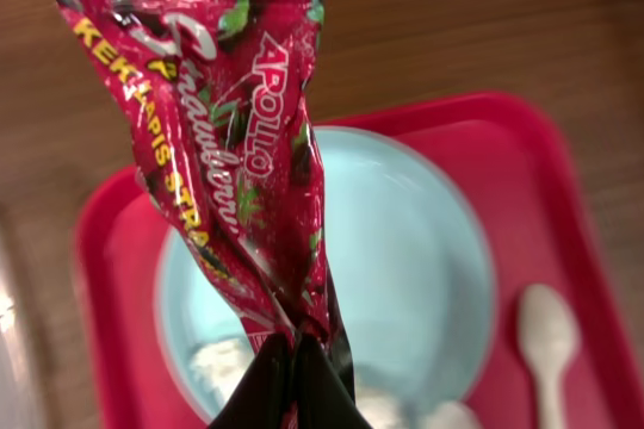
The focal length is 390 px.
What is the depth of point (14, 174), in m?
0.233
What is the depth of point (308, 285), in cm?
9.1
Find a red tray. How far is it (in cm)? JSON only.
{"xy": [478, 132], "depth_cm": 25.1}
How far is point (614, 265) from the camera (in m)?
0.248
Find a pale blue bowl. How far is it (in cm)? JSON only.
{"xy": [407, 249], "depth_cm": 23.6}
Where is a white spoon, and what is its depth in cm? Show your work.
Location: (547, 328)
Edges: (524, 357), (573, 355)
Size in the image = sqrt((573 - 524)^2 + (357 - 355)^2) = 49 px
True size: about 3.0 cm
Depth = focal length * true size / size in the image = 390 * 3.0 / 49 = 23.9 cm
